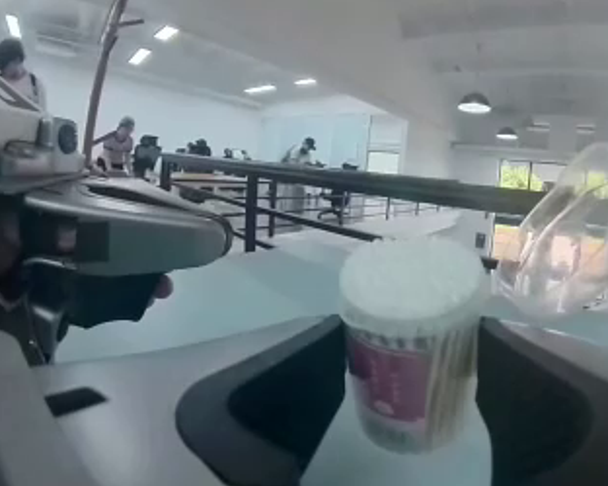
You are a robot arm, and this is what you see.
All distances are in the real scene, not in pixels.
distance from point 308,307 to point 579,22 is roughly 474.1 centimeters
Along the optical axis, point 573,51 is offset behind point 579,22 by 58.5 centimeters.
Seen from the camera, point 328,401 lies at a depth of 9.7 centimeters.
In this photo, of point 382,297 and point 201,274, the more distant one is point 201,274.
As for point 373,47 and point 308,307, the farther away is point 373,47.
